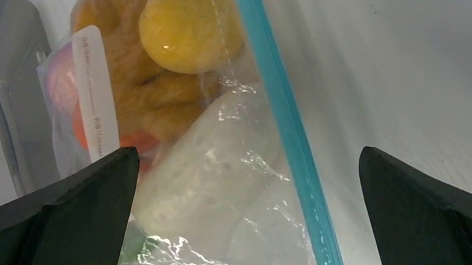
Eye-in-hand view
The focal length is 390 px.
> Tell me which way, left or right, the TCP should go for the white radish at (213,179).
Left for the white radish at (213,179).
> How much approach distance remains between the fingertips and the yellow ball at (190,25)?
9.8 cm in the pointing direction.
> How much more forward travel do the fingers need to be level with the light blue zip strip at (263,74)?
6.5 cm ahead.
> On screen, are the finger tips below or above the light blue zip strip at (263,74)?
The finger tips appear below the light blue zip strip at (263,74) in the camera image.
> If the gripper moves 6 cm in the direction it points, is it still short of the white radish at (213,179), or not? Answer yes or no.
No.
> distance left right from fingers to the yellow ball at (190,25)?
From here, 3.3 cm to the left.
